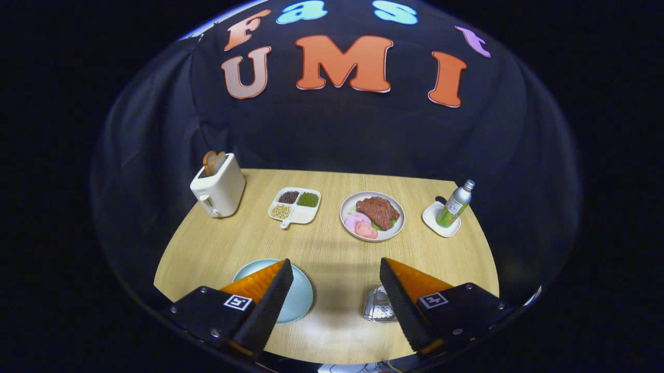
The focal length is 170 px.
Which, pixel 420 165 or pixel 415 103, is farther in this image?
pixel 420 165

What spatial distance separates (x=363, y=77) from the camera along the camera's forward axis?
0.463 m

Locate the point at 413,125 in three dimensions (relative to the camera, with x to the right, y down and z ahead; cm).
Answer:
(30.6, -30.9, 57.5)

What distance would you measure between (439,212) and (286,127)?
0.698m

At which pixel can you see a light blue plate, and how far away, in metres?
(304, 289), 0.320 metres

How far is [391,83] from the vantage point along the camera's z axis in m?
0.466

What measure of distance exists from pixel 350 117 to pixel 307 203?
0.407 metres

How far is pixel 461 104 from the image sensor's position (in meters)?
0.451

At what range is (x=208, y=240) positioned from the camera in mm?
409

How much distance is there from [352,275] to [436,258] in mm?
237

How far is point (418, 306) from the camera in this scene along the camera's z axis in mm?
63

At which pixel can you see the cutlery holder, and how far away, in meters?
(378, 305), 0.270 meters

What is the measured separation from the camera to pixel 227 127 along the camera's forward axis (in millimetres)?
692

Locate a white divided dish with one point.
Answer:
(294, 205)

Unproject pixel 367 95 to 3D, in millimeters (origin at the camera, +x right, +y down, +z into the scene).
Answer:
(113, -413, 516)

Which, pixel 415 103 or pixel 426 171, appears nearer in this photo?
pixel 415 103

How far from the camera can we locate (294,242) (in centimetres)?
44.0

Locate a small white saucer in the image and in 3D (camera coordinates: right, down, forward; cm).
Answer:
(430, 213), at (31.1, 7.7, 49.9)

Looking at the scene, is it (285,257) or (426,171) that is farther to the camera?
(426,171)

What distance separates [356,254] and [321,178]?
379mm

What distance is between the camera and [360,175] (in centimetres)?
69.1

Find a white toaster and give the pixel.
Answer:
[218,189]
